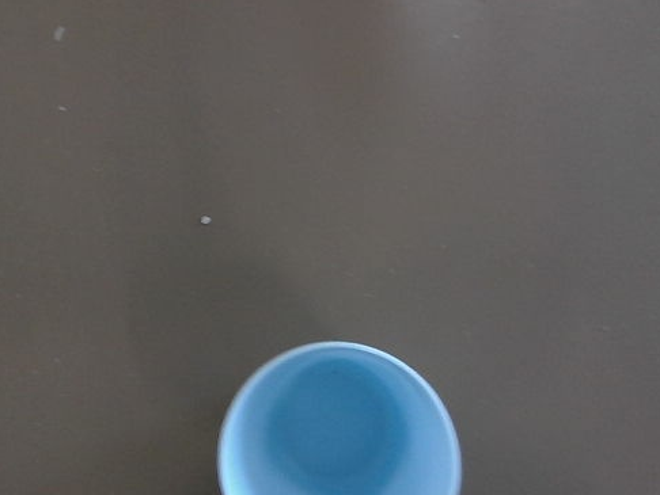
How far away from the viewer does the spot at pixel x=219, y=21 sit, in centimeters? ~30.8 centimeters
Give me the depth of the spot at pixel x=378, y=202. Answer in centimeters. ~29.7 centimeters
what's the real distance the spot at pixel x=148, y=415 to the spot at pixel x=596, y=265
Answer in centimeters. ~21.7 centimeters
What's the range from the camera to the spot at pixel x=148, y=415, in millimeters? ~281 millimeters
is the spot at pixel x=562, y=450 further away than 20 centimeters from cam yes
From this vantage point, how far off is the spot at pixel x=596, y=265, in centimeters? ~29.5 centimeters
